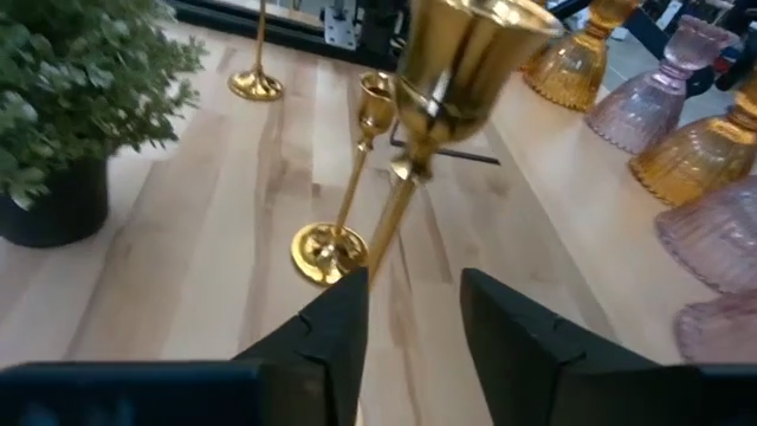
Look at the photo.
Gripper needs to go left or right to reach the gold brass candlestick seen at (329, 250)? left
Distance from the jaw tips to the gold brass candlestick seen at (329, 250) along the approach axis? 7.7 inches
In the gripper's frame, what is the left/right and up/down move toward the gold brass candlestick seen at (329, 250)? left 2.2 inches / down 3.2 inches
